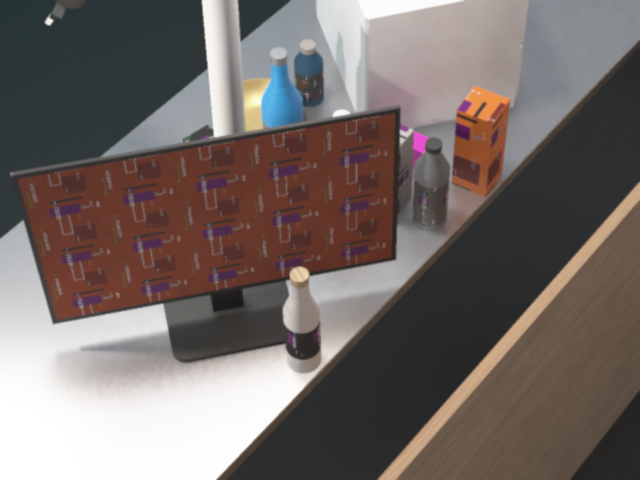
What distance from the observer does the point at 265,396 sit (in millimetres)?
2344

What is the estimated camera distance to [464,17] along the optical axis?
2.55 metres

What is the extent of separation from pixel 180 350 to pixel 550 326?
0.63 meters

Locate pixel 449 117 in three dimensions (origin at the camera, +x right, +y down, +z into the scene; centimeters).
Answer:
(25.3, -24.0, 274.4)

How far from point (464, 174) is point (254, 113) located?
449 mm

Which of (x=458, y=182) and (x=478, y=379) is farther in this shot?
(x=458, y=182)

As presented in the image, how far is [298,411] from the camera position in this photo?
10.058 feet

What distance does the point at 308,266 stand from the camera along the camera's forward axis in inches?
94.25

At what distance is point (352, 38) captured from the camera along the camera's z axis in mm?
2648

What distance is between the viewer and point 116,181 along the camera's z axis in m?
2.14

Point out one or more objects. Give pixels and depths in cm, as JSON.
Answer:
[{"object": "monitor", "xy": [215, 226], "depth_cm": 226.4}]

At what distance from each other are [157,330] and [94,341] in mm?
110

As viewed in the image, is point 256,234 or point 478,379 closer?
point 478,379

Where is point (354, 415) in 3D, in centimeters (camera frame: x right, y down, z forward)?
(7.5, 38.2, 305.6)

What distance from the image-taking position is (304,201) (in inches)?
89.20

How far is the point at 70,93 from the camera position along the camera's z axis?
3.73m

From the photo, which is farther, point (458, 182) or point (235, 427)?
point (458, 182)

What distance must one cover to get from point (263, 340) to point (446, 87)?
0.64 m
